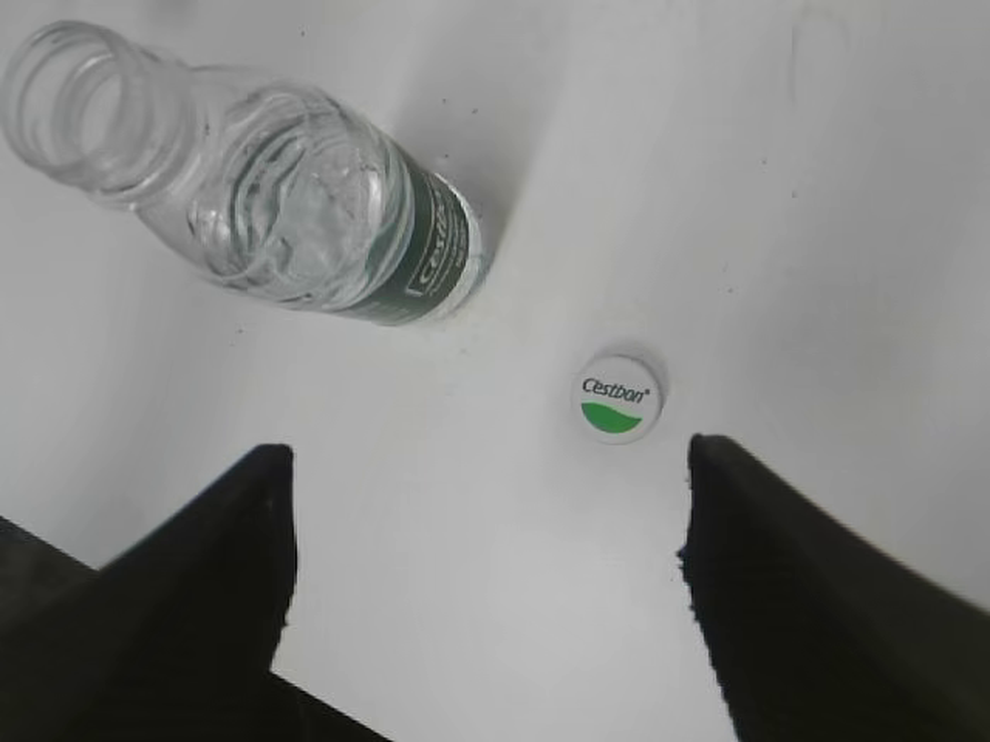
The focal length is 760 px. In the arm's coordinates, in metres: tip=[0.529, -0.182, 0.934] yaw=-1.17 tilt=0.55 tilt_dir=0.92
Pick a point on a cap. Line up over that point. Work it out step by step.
Cap: at (619, 401)
Spot straight below the gripper: (609, 431)
Error right in the picture ≈ 0.003 m
Error up in the picture ≈ 0.011 m
Picture right, in the arm's axes = (cos(yaw), sin(yaw)) = (cos(-1.17), sin(-1.17)) = (0.390, -0.921)
Picture up, in the arm's axes = (-sin(yaw), cos(yaw)) = (0.921, 0.390)
Move = error right × picture right + error up × picture up = 0.003 × (0.390, -0.921) + 0.011 × (0.921, 0.390) = (0.011, 0.002) m
Target = tip + move = (0.529, -0.182) + (0.011, 0.002) = (0.540, -0.180) m
Distance to move = √(0.011² + 0.002²) = 0.011 m
Lined up before the move (within 0.02 m)? 0.011 < 0.02, so yes
